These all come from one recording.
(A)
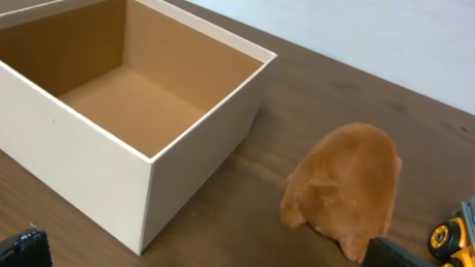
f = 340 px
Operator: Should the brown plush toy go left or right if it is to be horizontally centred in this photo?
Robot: left
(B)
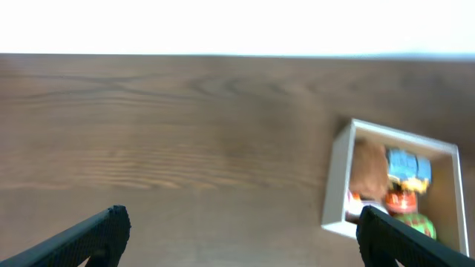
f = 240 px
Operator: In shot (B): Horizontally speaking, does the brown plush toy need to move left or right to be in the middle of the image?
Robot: left
